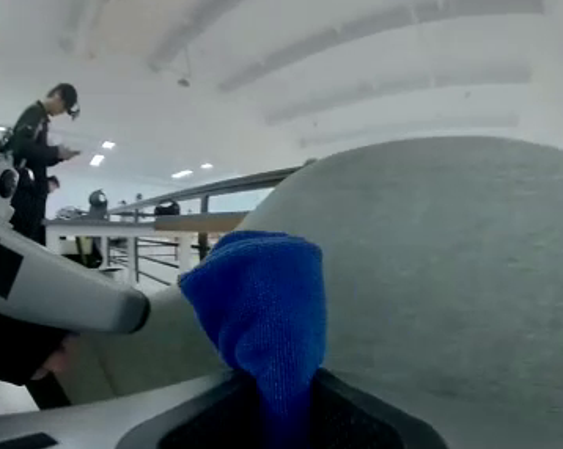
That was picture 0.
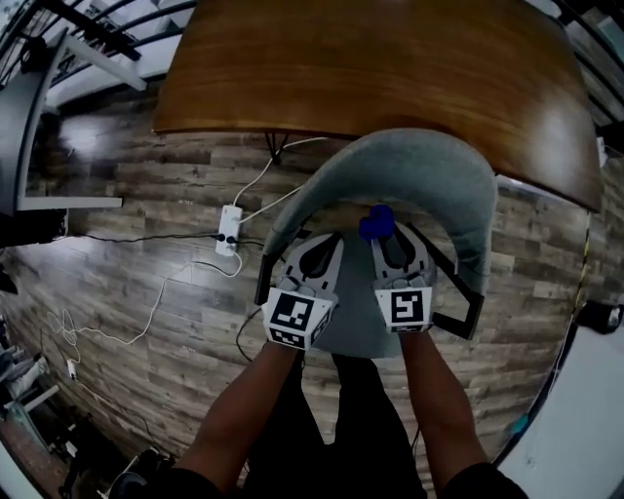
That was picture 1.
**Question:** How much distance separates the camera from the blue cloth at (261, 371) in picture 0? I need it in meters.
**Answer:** 0.08

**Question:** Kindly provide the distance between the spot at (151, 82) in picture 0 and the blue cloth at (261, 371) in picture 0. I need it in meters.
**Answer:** 4.98

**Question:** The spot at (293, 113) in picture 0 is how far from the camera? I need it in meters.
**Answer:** 5.31

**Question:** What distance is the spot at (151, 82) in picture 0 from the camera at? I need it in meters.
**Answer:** 3.67

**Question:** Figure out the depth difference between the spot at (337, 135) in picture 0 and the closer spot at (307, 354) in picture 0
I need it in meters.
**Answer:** 5.73

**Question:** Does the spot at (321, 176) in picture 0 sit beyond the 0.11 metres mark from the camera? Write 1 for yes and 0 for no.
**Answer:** 1

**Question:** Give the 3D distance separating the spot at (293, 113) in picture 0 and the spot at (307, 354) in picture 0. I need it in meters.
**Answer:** 5.84

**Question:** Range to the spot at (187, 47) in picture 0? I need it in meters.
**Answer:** 3.29

